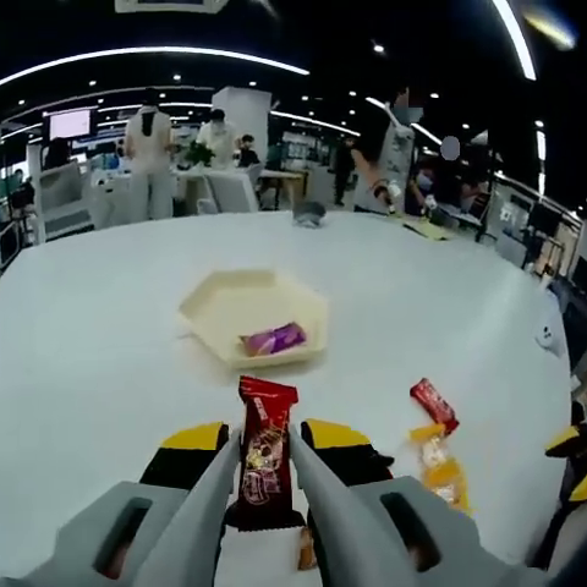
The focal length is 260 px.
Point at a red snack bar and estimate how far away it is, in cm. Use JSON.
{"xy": [426, 394], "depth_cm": 25.9}
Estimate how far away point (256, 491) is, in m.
0.085
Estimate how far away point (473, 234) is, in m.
1.365
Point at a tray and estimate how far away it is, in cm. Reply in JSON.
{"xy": [232, 305], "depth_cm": 39.5}
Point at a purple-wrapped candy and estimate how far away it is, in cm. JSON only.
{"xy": [273, 341], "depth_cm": 31.3}
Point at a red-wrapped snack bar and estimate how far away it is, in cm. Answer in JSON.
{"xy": [262, 508], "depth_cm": 7.8}
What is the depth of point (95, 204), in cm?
166.2
